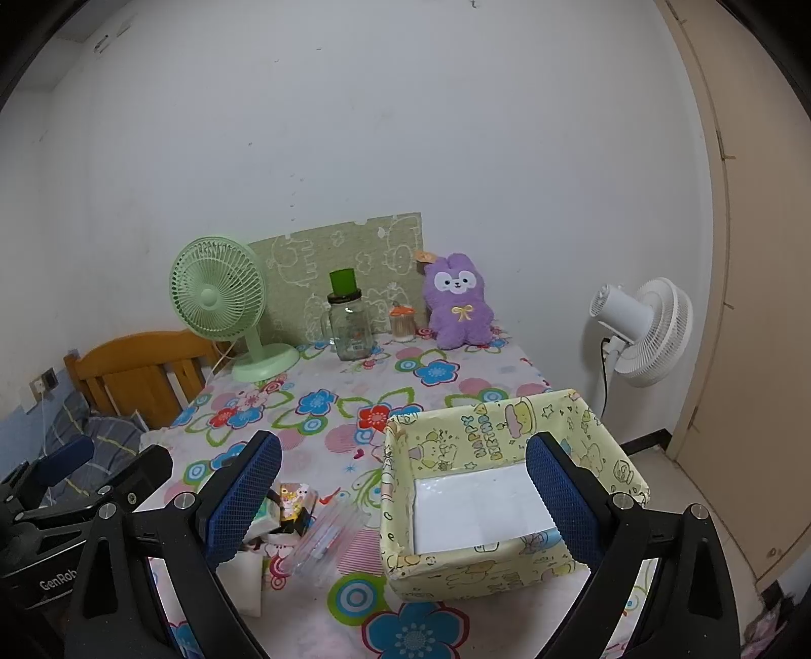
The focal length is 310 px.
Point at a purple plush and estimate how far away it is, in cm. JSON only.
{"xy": [454, 287], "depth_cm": 63.9}
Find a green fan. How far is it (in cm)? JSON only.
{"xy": [218, 282], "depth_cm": 49.1}
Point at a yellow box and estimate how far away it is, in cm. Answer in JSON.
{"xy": [485, 435], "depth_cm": 29.5}
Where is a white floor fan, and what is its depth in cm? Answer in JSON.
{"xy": [652, 323], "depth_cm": 56.3}
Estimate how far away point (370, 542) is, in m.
0.264
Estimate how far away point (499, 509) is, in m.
0.270
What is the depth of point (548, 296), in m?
0.753
